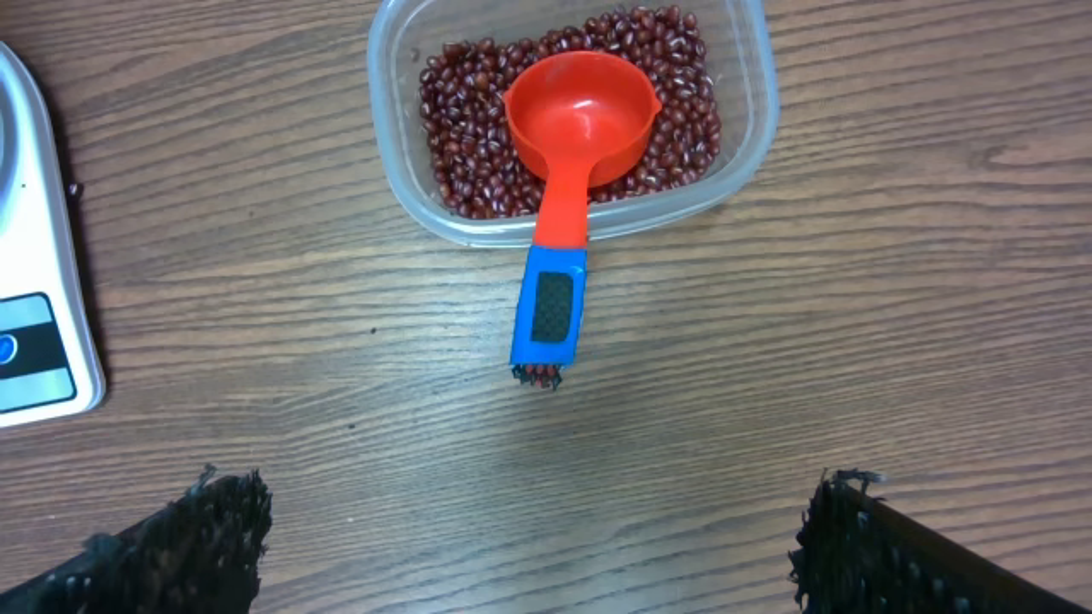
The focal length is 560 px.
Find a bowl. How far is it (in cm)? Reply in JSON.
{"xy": [744, 74], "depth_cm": 22.8}
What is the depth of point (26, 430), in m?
0.293
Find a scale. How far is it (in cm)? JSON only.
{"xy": [52, 369], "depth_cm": 27.6}
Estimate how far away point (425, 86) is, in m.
0.257
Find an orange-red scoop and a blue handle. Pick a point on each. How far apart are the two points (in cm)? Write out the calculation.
Orange-red scoop: pixel (582, 103), depth: about 26.4 cm
Blue handle: pixel (555, 275), depth: about 20.1 cm
Gap across the image: about 8.7 cm
Depth gap = 26.4 - 20.1 = 6.3 cm
Distance = sqrt(gap across the image^2 + depth gap^2) = sqrt(8.7^2 + 6.3^2) = 10.7 cm
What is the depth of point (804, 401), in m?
0.290
